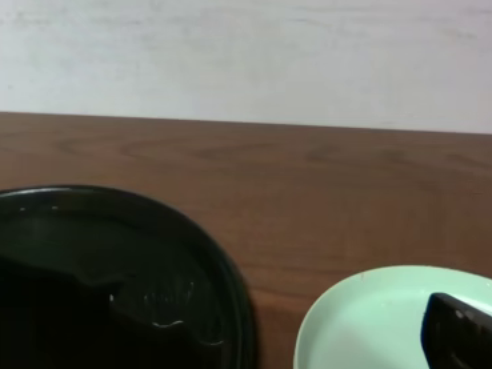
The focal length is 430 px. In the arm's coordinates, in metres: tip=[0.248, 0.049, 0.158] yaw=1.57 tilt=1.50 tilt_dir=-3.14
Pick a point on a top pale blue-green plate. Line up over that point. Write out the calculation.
Top pale blue-green plate: at (400, 349)
Where the gripper would land: below the image
Error right in the image ≈ 0.127 m
Error up in the image ≈ 0.128 m
Image right, in the arm's axes = (cos(yaw), sin(yaw)) = (cos(1.57), sin(1.57)) = (0.001, 1.000)
Image up, in the arm's axes = (-sin(yaw), cos(yaw)) = (-1.000, 0.001)
Move = error right * image right + error up * image up = 0.127 * (0.001, 1.000) + 0.128 * (-1.000, 0.001) = (-0.128, 0.127) m
Goal = tip + move = (0.248, 0.049) + (-0.128, 0.127) = (0.120, 0.176) m
Length of the move = sqrt((-0.128)^2 + 0.127^2) = 0.180 m
Lined up before the move (within 0.02 m)? 0.180 >= 0.02, so no
